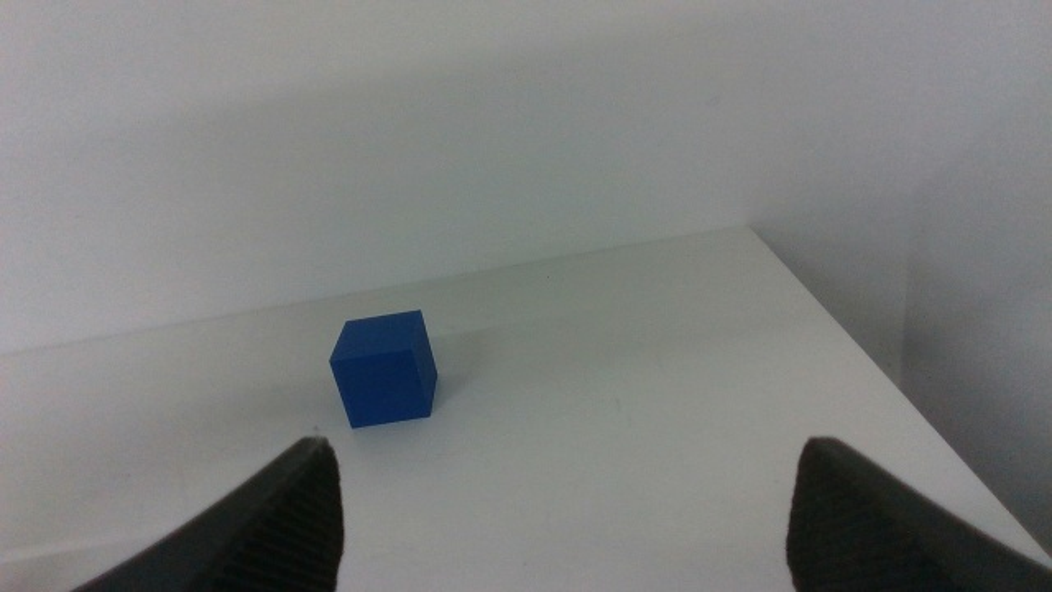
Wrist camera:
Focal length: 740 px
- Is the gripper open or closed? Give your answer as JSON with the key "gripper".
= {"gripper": "open"}
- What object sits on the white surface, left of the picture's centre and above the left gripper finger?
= A blue cube
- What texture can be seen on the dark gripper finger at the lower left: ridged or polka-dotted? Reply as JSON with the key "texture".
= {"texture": "ridged"}
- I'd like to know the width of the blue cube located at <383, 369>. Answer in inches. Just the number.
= 2.5
